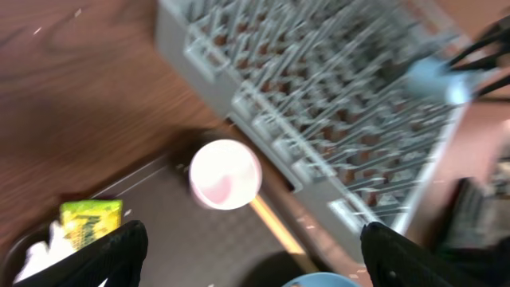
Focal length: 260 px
Q1. After going 40 cm forward, am I still short of the pinkish-white cup? Answer yes or no.
A1. no

Q2. The yellow-green wrapper: how far in front of the fingers, along the direction the hand points? No need to be exact. Use a full sentence.
A2. The gripper's remaining advance to be level with the yellow-green wrapper is 15 cm.

Q3. gripper to the pinkish-white cup: go left or go right? Use a full sentence.
A3. From the hand's current position, the pinkish-white cup is to the left.

Q4. How far left or right of the fingertips is the yellow-green wrapper? No need to be exact. Use a full sentence.
A4. The off-center distance of the yellow-green wrapper from the gripper centerline is 18 cm to the left.

